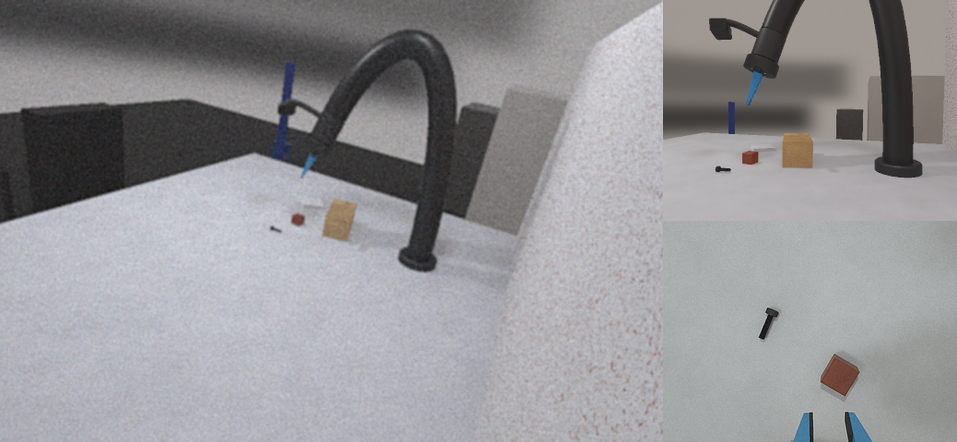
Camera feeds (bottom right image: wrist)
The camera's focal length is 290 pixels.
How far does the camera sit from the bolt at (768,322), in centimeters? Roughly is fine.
It's about 26 centimeters away.

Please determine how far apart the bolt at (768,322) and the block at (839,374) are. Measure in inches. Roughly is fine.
Straight line: 3 inches.

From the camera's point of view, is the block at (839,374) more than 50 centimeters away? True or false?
False

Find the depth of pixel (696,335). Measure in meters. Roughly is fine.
It's about 0.28 meters away.

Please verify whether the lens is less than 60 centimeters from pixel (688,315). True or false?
True

